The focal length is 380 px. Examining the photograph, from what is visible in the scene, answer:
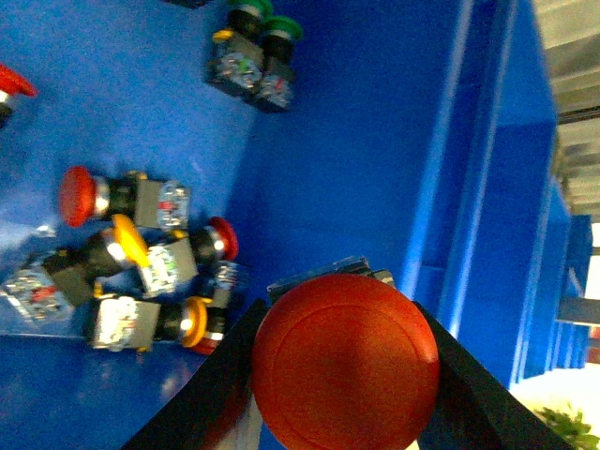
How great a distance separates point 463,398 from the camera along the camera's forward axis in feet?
0.225

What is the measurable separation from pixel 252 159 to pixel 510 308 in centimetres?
49.9

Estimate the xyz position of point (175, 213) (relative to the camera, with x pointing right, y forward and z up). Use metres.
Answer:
(-0.086, 0.258, 0.011)

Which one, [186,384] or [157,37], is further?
[157,37]

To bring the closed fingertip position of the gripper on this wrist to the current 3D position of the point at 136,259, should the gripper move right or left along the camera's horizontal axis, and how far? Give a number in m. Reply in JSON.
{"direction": "left", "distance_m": 0.108}

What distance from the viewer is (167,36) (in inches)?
10.83

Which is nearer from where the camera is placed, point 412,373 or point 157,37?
point 412,373

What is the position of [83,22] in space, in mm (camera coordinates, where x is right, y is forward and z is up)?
(-136, 234, 131)

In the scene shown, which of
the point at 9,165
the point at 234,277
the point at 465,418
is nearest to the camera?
the point at 465,418

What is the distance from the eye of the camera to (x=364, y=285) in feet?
0.251

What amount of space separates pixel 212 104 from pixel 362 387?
28.3 cm

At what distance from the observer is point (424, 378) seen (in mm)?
72

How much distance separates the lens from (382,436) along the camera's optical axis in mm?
71

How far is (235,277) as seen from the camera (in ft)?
0.969

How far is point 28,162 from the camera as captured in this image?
0.208 metres

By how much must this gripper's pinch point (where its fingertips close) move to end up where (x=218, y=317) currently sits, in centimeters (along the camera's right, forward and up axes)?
(-7.0, 18.1, -4.5)

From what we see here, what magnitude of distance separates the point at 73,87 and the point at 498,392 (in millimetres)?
265

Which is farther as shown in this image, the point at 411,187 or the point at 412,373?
the point at 411,187

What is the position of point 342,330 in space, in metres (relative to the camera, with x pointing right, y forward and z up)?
(0.008, 0.073, -0.020)

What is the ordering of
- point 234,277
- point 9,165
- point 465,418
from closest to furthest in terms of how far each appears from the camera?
point 465,418 → point 9,165 → point 234,277

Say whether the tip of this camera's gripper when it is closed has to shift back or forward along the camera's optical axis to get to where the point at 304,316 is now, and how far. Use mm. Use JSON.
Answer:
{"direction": "back", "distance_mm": 28}

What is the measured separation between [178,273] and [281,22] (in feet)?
0.719

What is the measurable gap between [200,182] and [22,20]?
14.2cm

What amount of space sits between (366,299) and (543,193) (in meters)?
0.658

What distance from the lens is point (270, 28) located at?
31.3cm

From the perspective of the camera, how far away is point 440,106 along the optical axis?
0.843ft

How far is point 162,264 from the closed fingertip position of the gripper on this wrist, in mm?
175
